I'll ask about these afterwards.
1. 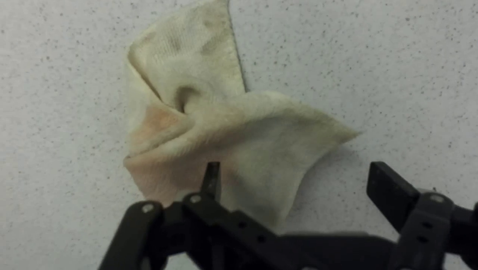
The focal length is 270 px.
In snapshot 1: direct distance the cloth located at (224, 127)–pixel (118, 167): 11.8 centimetres.
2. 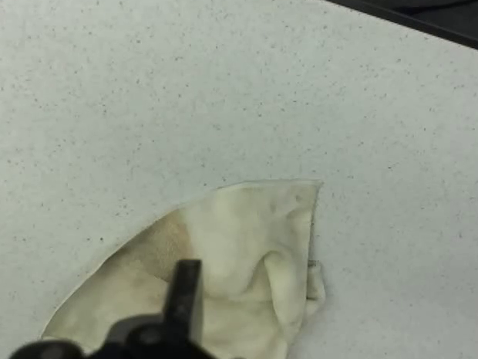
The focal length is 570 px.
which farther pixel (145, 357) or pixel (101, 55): Pixel (101, 55).
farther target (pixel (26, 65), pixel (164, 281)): Pixel (164, 281).
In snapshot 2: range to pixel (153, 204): 49.9 centimetres.
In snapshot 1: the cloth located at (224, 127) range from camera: 17.3 centimetres.
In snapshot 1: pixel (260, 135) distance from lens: 18.2 centimetres.
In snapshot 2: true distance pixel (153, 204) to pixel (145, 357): 39.6 centimetres.
